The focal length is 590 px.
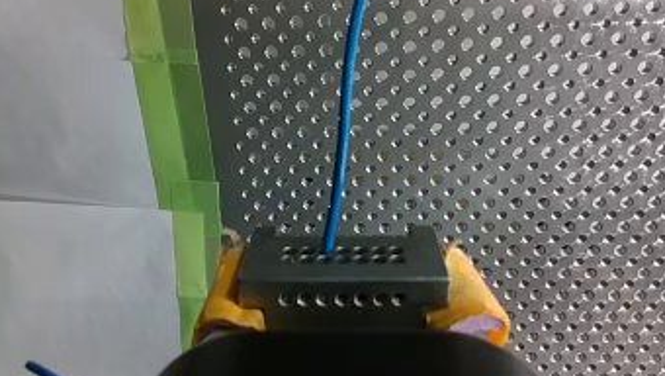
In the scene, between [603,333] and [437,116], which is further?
[603,333]

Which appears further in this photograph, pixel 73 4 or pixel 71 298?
pixel 71 298

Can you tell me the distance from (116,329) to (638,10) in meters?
0.493

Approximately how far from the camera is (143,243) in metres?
0.497

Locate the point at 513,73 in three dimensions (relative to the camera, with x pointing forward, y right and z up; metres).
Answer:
(0.417, 0.128, 0.081)

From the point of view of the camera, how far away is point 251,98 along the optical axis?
0.442m

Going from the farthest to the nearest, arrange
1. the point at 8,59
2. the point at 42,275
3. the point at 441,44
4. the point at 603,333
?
the point at 42,275
the point at 603,333
the point at 8,59
the point at 441,44

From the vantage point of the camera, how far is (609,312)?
1.567 feet

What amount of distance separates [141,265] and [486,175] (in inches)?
11.67

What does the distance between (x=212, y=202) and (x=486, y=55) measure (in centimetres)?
23.8

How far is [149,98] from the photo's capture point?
449 mm

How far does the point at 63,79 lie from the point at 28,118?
4.8 cm

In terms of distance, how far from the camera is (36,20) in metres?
0.438

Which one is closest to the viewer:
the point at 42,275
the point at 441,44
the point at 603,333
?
the point at 441,44

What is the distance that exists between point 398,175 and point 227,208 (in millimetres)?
140

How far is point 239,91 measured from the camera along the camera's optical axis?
441mm

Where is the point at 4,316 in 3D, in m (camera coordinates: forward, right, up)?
(0.554, -0.307, -0.120)

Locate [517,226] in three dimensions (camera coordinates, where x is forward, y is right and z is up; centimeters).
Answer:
(46.2, 14.5, -3.0)

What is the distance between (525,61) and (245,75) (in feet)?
0.658

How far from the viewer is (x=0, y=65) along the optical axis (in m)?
0.455

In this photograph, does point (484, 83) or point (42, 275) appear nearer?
point (484, 83)

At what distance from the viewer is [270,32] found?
42.2 centimetres

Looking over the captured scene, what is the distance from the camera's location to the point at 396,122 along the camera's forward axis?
1.436 ft
